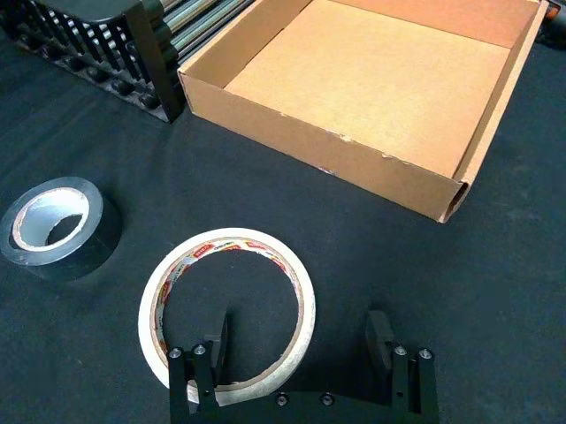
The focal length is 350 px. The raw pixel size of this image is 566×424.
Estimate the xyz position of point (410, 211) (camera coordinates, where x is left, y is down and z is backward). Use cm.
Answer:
(-7.7, -0.3, -21.4)

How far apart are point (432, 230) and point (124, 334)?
7.20 inches

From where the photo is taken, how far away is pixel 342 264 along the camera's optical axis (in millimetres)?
198

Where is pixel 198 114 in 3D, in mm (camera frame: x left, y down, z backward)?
(66, -79, -266)

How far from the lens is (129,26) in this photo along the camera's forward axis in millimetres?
199

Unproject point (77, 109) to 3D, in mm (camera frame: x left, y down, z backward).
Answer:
(169, -88, -281)

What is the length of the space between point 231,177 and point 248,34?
13.2 centimetres

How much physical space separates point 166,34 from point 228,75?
6.2 cm

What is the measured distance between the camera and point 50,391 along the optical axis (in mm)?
171

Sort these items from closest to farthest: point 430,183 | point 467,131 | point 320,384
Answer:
1. point 320,384
2. point 430,183
3. point 467,131

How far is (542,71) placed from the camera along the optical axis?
0.904 feet

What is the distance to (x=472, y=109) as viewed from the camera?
0.840ft

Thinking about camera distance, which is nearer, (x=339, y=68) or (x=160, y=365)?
(x=160, y=365)

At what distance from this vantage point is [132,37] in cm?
20.5

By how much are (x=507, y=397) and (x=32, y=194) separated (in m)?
0.274

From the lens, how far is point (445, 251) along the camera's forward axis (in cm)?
19.9

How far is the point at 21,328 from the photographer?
18.8cm

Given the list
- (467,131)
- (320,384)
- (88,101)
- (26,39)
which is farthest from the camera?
(26,39)

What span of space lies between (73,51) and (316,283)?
272 millimetres

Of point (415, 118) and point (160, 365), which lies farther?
point (415, 118)

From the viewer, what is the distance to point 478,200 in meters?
0.216

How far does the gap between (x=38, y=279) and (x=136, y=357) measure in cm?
8.2

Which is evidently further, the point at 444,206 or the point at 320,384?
the point at 444,206
